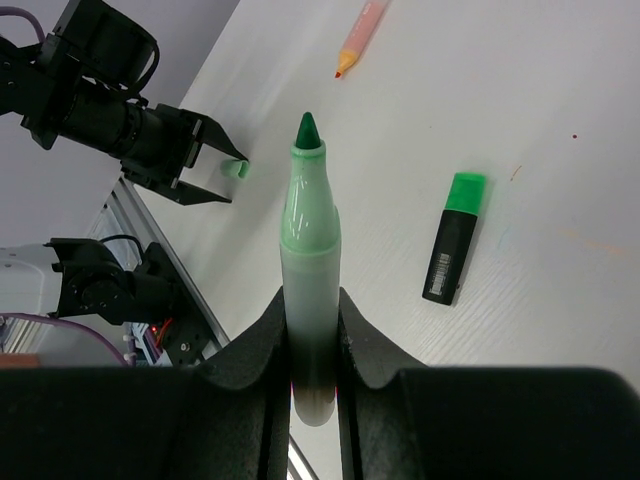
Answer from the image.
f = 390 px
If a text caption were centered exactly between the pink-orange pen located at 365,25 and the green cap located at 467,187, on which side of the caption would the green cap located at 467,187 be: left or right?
right
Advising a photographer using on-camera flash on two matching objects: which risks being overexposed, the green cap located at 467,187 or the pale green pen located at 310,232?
the pale green pen
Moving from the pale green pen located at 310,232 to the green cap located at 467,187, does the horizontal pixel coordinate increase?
yes
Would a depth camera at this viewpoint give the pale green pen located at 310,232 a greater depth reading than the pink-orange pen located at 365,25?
no
